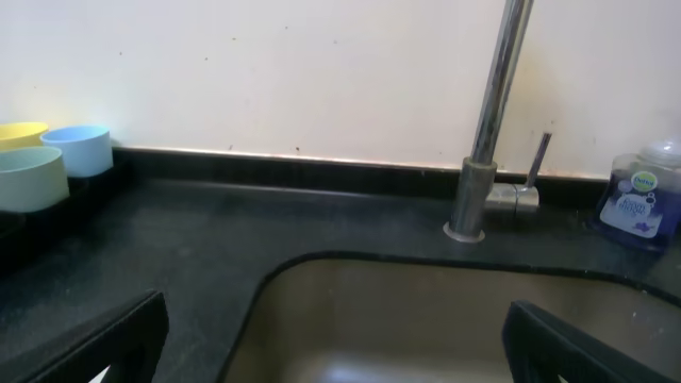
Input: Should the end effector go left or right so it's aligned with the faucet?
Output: Right
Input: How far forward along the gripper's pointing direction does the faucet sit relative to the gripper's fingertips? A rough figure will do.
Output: 28 centimeters
